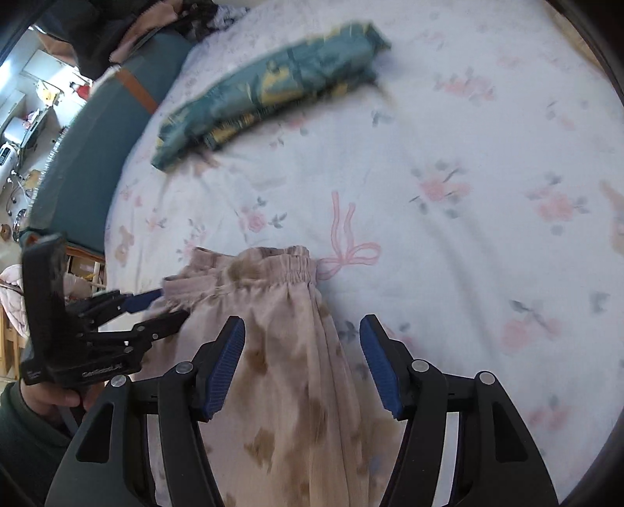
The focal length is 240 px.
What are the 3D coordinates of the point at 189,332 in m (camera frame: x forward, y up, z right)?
(0.166, -0.057, -0.088)

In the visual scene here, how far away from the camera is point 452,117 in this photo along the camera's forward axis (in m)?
0.126

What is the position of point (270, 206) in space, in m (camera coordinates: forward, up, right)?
(0.182, 0.041, -0.025)

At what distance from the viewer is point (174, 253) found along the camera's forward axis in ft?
0.766

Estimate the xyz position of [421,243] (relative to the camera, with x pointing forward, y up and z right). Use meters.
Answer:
(0.124, 0.009, 0.067)

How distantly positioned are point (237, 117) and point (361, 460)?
11.86 inches

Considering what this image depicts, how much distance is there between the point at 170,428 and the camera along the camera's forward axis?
1.77 inches

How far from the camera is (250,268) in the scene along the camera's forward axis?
16.3 centimetres

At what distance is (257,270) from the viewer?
0.529 feet

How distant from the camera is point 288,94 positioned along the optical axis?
18.5 centimetres

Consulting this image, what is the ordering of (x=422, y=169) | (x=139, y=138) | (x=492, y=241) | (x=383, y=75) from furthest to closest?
(x=139, y=138) → (x=383, y=75) → (x=422, y=169) → (x=492, y=241)

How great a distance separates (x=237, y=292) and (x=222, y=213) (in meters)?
0.084

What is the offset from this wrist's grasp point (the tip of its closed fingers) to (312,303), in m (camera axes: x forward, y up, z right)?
(0.010, 0.011, 0.005)

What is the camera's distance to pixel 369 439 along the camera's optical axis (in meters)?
0.109

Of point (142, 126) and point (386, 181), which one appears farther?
point (142, 126)

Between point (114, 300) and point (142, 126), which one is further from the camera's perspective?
point (142, 126)

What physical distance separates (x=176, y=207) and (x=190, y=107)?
12.4 centimetres

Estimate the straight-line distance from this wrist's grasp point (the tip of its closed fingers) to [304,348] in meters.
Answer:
0.014

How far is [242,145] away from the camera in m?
0.220

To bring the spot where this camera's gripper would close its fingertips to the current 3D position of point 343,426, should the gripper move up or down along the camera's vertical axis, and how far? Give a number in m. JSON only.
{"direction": "down", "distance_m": 0.054}

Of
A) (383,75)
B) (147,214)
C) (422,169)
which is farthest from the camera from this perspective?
(147,214)

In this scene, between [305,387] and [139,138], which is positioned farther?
[139,138]

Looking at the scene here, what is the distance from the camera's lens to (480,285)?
0.102 m

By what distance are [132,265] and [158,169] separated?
143 mm

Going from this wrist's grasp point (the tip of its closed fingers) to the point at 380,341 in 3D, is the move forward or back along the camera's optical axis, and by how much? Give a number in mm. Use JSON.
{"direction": "back", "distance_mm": 40}

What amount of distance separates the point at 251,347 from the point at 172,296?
0.096 meters

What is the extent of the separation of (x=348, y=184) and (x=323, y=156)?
0.035 metres
